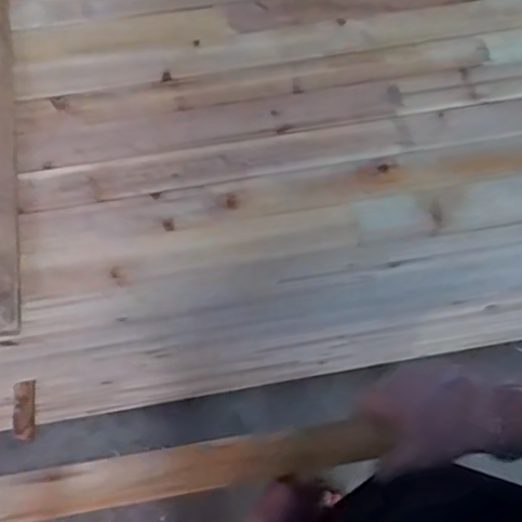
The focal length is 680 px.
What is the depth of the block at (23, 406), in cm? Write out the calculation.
Edges: (24, 380), (24, 441)
Actual span ≈ 7.9 cm
Apparent span = 441 - 380 = 61 px
Depth = focal length × actual span / apparent span = 680 × 7.9 / 61 = 88.1 cm
